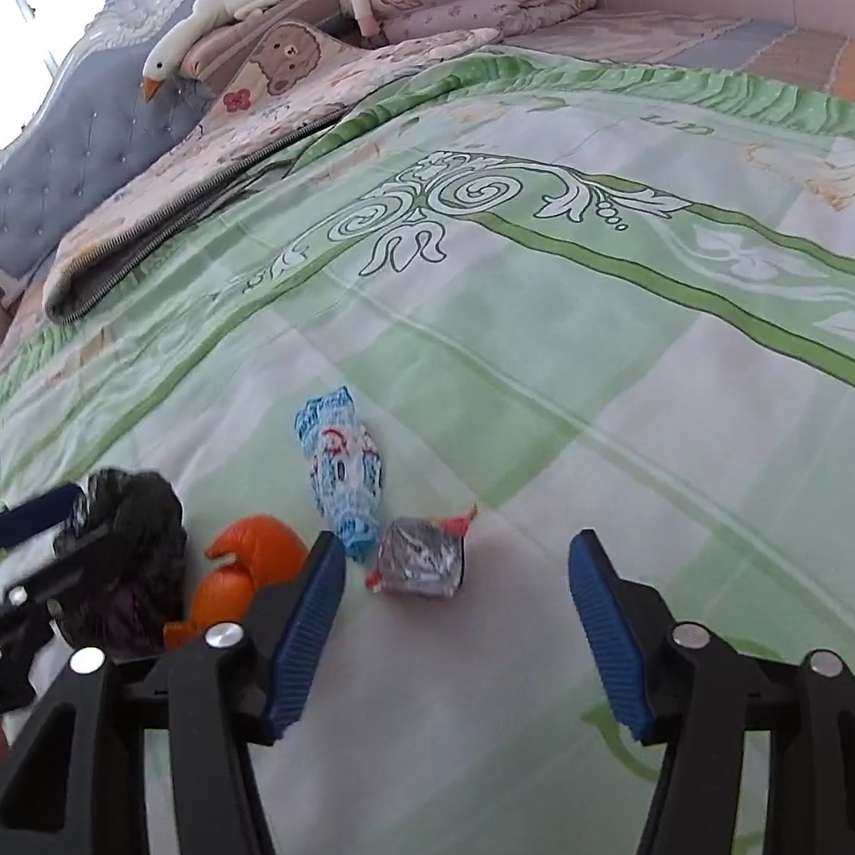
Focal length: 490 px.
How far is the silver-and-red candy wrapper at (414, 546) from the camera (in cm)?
14.2
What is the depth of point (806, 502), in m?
0.126
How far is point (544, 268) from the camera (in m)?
0.245
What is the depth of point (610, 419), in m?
0.172
